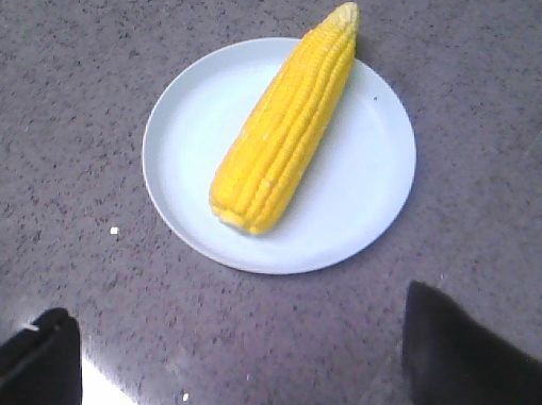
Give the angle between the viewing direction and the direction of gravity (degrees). 23
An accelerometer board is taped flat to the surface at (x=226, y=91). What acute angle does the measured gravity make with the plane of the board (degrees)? 79
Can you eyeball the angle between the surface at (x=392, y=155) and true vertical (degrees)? 51
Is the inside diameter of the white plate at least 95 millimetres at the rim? Yes
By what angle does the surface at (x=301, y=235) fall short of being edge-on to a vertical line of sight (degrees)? 78
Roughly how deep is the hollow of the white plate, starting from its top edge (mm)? 18
